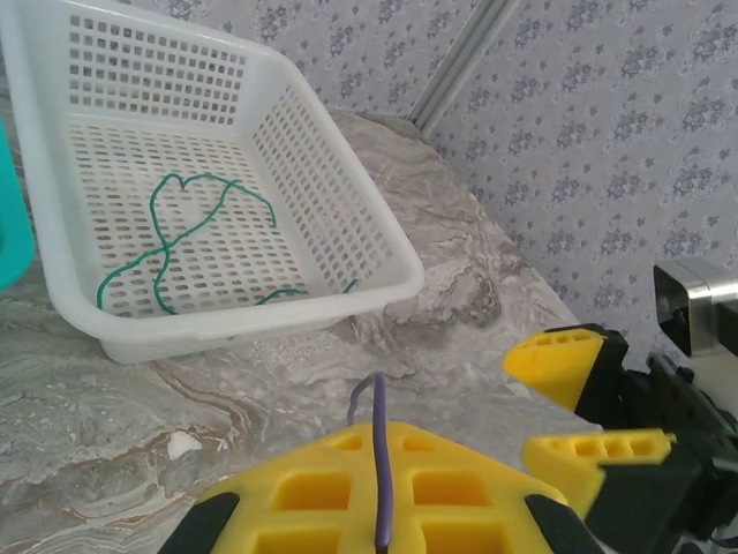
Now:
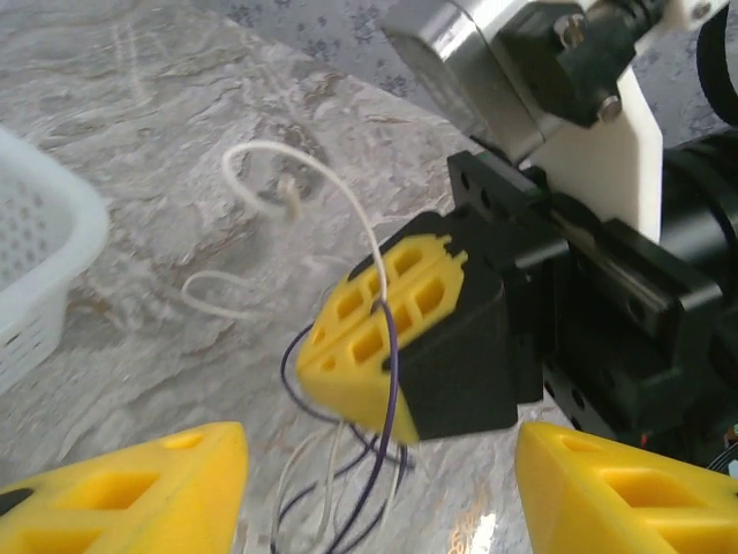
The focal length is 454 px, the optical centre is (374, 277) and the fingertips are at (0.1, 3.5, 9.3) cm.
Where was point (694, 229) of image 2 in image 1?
out of view
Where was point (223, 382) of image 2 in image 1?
[396, 402]
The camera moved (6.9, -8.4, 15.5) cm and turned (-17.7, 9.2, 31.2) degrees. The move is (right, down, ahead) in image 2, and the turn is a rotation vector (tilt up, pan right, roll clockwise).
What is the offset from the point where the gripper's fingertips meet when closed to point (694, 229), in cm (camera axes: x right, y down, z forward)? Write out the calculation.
In image 1: out of view, so can't triangulate
Depth by eye ≈ 12.4 cm
Right of the camera ≈ 8.9 cm
Down from the camera ≈ -1.3 cm
From the fingertips = (right, down, depth) − fingertips = (8.9, -1.3, 12.4) − (0.1, 3.5, 9.3) = (8.8, -4.8, 3.1) cm
Between the fingers? no
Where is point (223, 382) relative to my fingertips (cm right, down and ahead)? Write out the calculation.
In image 1: (396, 402)
Lens distortion: small
With the camera's turn undone = (396, 402) rotated by (17.7, -9.2, -31.2) degrees = (349, 256)
Parallax in x = 349 − 223 = 126 px
Pixels from centre = 349 − 374 = -25 px
Depth = (focal length × move right − pixels from centre × move ahead) ÷ parallax = (454 × 6.9 − (-25) × 15.5) ÷ 126 = (3132.6 − (-387.5)) ÷ 126 = 3520.1 ÷ 126 = 27.9 cm
Right of the camera = (x − centre x) × depth ÷ focal length = (223 − 374) × 27.9 ÷ 454 = -9.3 cm
Down from the camera = (y − centre y) × depth ÷ focal length = (382 − 277) × 27.9 ÷ 454 = 6.5 cm
From the fingertips = (right, down, depth) − fingertips = (-9.3, 6.5, 27.9) − (0.1, 3.5, 9.3) = (-9.4, 3.0, 18.6) cm
Between the fingers? no
